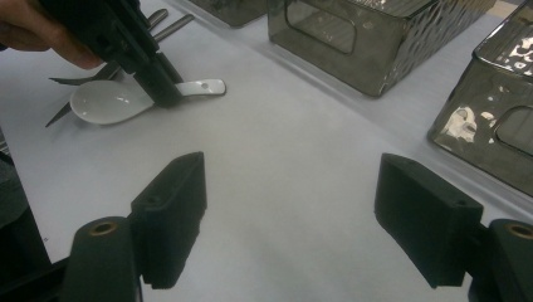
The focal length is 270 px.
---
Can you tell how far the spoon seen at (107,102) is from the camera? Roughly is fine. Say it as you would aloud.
twenty-five centimetres
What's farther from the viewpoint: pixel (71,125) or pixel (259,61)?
pixel (259,61)
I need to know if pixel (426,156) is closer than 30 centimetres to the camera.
yep
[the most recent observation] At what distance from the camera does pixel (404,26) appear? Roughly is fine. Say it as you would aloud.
twenty centimetres
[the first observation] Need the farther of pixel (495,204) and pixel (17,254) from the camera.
pixel (17,254)
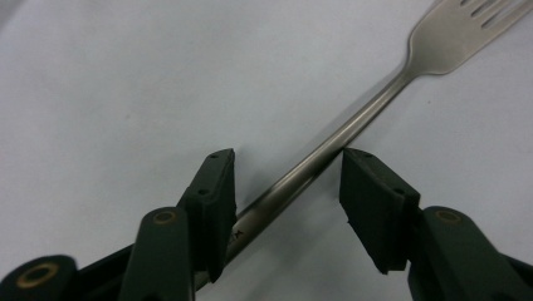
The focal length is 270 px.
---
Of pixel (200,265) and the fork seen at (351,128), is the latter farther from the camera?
yep
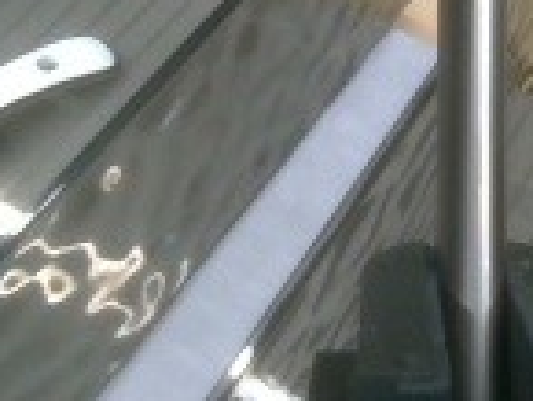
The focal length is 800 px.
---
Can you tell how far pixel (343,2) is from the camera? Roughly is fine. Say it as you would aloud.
twenty-two centimetres
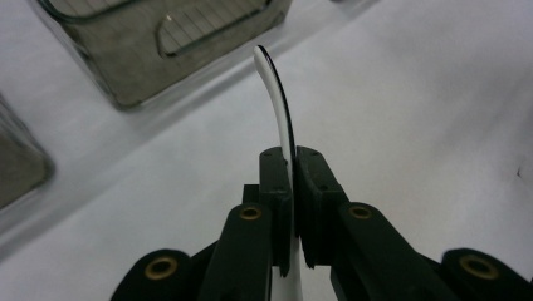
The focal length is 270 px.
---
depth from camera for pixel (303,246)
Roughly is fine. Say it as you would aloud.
eight centimetres
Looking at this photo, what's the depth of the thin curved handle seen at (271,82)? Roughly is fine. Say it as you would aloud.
nine centimetres
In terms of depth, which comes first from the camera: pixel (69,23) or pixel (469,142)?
pixel (69,23)
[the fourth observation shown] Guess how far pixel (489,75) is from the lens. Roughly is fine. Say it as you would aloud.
twenty-six centimetres
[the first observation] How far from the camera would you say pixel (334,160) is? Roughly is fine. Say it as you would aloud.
twenty-one centimetres
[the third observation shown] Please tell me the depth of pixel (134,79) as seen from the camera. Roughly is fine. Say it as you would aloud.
twenty-six centimetres
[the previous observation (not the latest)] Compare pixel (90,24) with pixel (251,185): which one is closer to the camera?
pixel (251,185)
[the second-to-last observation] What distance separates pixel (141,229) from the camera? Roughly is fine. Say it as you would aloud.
nineteen centimetres
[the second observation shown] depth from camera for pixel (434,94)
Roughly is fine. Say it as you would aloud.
eleven centimetres
